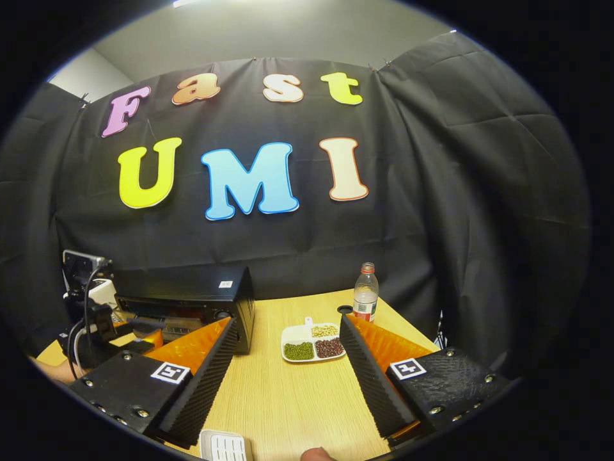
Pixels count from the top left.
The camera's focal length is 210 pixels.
I'd like to know the distance between the point at (277,186) and the point at (325,147). [m] A rough figure will do.
0.28 m
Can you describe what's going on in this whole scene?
A two-jawed gripper with orange inner pads reaches over a light wooden table that holds a divided white dish of beans or grains, a bottle with a red cap and a black boxy appliance. Behind the table hangs a black cloth with big colourful letters spelling "Fast UMI". Some camera-like gear and cables are at the left, and a bit of someone's hand shows at the left edge.
how far is the point at (375,122) from the point at (403,232) in real life
[m] A rough figure will do.
0.61 m
Distance of the oven seen at (192,291) relative to the point at (387,294) in m? A rough figure will do.
0.72 m
Guess how far the oven seen at (192,291) is from the lens. [m] A rough figure will do.
0.38 m
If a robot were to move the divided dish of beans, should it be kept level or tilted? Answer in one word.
Level
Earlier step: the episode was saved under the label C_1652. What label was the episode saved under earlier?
It was C_1652.
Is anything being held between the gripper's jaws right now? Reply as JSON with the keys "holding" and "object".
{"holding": false, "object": null}
